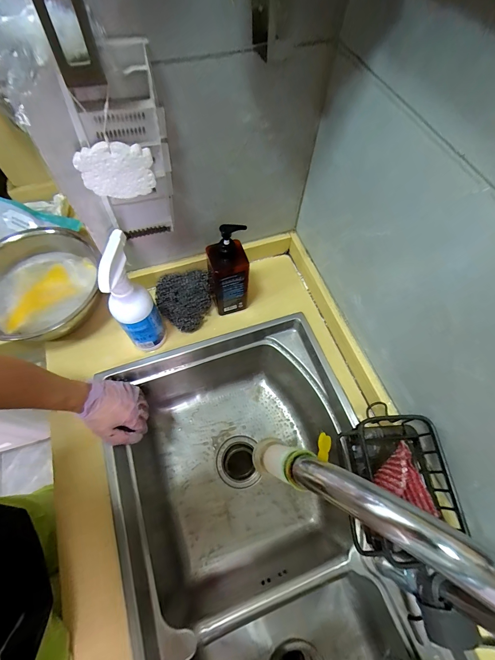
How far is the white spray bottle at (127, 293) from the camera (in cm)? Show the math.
Edges: (109, 236), (158, 348)
Actual size ≈ 20.2 cm
Size in the image = √((158 - 109)² + (348 - 236)²) = 122 px
Focal length ≈ 300 px
Distance from the camera = focal length · actual size / size in the image = 300 · 20.2 / 122 = 49.7 cm
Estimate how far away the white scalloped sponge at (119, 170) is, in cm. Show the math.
Edges: (73, 165), (152, 165)
Actual size ≈ 10.2 cm
Size in the image = 152 - 73 = 79 px
Distance from the camera = focal length · actual size / size in the image = 300 · 10.2 / 79 = 38.7 cm
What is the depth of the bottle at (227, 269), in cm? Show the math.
Edges: (224, 224), (230, 313)
Actual size ≈ 16.5 cm
Size in the image = √((230 - 224)² + (313 - 224)²) = 89 px
Distance from the camera = focal length · actual size / size in the image = 300 · 16.5 / 89 = 55.6 cm
